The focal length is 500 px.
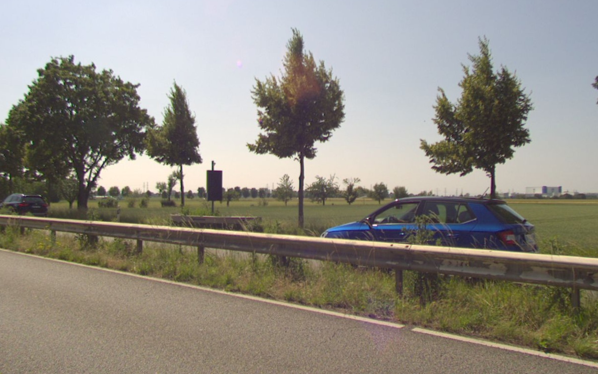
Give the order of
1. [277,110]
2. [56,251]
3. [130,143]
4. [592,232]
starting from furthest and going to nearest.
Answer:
[130,143] → [277,110] → [56,251] → [592,232]

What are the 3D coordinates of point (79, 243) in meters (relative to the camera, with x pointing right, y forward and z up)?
(-5.50, 12.26, -1.37)

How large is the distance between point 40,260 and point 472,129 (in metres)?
15.9

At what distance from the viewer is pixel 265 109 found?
2653cm

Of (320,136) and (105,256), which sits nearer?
(105,256)

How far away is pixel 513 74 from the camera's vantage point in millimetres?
20866

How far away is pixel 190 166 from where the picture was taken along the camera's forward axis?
34005mm

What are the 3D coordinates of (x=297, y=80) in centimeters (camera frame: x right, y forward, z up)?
(-12, 2497, 523)

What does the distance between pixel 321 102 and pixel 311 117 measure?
0.90 meters

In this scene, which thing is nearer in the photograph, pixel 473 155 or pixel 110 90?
pixel 473 155

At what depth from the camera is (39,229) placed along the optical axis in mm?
12813

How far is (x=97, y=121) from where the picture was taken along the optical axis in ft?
117

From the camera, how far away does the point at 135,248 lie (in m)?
10.9

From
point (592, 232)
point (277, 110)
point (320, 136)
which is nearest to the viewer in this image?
point (592, 232)

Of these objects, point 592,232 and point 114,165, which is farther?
point 114,165

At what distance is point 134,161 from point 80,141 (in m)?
6.91

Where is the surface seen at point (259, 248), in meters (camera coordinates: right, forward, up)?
(-0.63, 7.85, -0.93)

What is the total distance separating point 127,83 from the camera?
129 feet

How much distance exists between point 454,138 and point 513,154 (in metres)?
2.72

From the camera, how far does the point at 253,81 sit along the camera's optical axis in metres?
26.4

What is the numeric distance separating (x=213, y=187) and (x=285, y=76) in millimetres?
7045

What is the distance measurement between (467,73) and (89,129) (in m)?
25.2

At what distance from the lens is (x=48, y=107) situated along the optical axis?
114 feet
